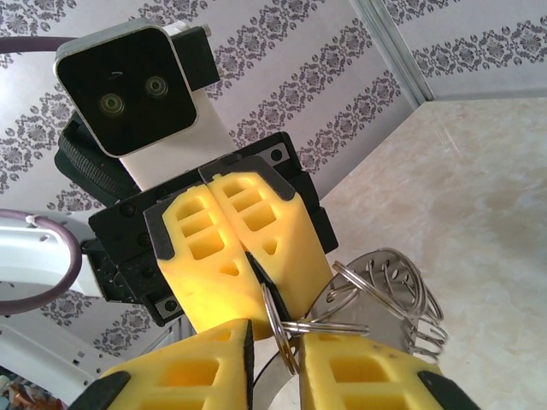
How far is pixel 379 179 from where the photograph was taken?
2.136 ft

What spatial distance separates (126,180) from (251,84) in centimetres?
54.2

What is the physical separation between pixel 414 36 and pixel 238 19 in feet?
1.19

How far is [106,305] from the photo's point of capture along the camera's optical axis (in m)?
0.73

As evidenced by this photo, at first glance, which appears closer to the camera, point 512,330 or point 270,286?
point 270,286

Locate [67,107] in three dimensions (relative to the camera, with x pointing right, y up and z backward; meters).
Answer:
(-0.381, 0.187, -0.614)

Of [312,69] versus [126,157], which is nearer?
[126,157]

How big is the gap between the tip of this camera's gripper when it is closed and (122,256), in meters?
0.09

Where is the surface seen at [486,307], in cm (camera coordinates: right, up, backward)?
(22.0, -10.3, -34.3)

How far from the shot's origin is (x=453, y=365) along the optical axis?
0.33 m

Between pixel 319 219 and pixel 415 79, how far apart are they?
73.0cm

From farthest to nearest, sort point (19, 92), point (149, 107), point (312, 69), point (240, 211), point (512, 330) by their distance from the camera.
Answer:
point (312, 69) > point (19, 92) > point (512, 330) > point (149, 107) > point (240, 211)

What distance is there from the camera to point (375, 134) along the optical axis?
2.633ft

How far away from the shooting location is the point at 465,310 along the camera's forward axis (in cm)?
35.6

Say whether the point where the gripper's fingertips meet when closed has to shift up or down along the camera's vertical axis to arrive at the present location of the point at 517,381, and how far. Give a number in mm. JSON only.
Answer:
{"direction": "down", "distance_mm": 112}

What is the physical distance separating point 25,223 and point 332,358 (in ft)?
1.01

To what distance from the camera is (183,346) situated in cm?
7.4

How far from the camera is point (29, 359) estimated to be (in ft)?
1.23

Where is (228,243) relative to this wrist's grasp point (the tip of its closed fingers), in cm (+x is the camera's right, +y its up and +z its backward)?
(-1.4, 2.5, -0.8)

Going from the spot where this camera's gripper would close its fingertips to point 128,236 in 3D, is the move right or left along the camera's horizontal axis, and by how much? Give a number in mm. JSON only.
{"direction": "left", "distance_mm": 65}

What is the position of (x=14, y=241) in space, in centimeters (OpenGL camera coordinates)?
(-20.7, -2.6, -26.5)

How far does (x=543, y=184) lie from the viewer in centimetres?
40.3

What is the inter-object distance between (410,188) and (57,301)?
28.84 inches

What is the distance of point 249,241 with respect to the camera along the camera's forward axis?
0.10 meters

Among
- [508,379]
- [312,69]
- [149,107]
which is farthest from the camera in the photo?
[312,69]

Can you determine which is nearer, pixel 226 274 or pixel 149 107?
pixel 226 274

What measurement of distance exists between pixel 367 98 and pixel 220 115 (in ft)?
1.11
